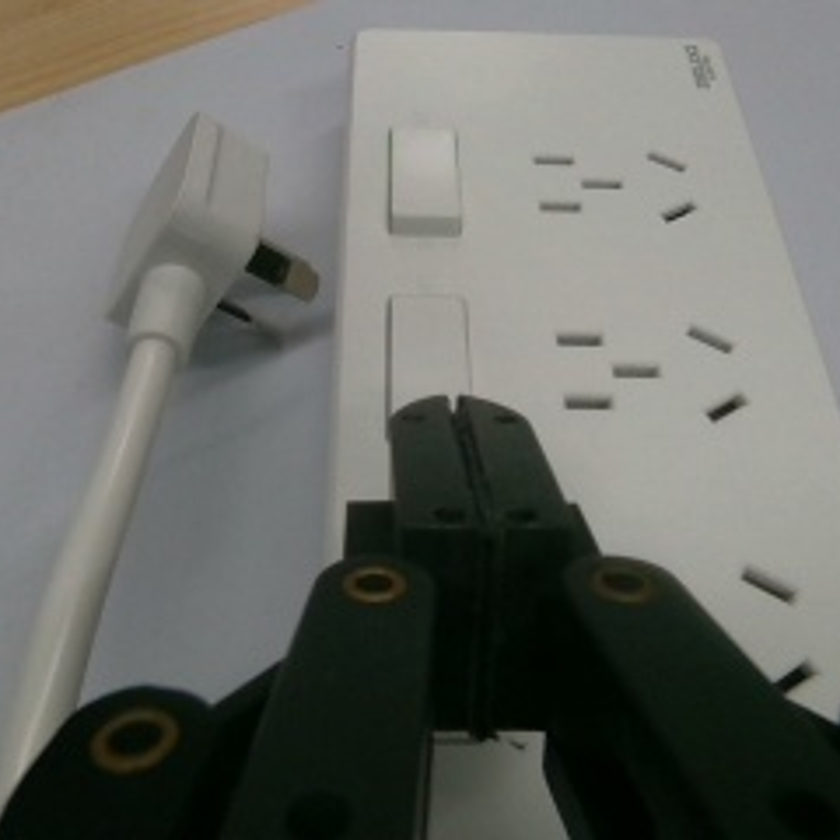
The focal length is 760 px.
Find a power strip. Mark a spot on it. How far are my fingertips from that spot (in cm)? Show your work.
Where the fingertips would meet: pixel (439, 470), depth ≈ 11.4 cm
Power strip: pixel (572, 285), depth ≈ 13.9 cm
Ahead = object depth - fingertip depth = 13.9 - 11.4 = 2.5 cm
Right of the fingertips ≈ 2.6 cm
Down from the fingertips ≈ -3.2 cm
Straight-line distance = sqrt(ahead^2 + right^2 + down^2) = sqrt(2.5^2 + 2.6^2 + (-3.2)^2) = 4.8 cm
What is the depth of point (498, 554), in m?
0.077
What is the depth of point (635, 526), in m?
0.116
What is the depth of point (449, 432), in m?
0.095
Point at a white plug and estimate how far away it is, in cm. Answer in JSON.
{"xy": [197, 246], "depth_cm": 13.1}
